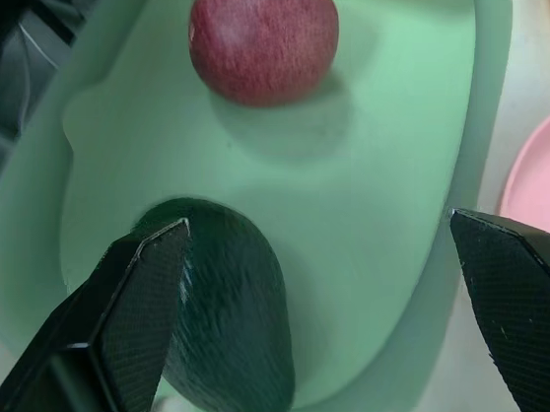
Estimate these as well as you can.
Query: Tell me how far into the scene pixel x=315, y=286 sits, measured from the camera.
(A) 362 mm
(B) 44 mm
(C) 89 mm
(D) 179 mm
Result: (D)
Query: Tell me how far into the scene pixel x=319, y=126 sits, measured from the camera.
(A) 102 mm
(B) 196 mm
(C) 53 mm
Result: (B)
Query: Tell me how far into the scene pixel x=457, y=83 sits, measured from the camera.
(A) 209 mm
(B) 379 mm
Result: (A)
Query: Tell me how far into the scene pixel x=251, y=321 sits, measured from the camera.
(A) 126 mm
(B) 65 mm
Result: (A)
